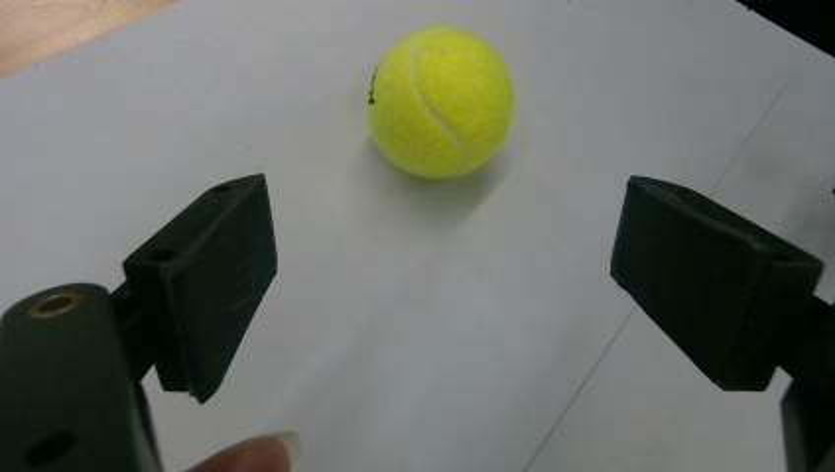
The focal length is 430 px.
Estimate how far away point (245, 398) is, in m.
0.163
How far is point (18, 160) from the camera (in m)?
0.194
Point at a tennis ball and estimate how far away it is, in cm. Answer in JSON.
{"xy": [440, 99], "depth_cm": 16.9}
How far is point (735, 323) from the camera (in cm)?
7.1
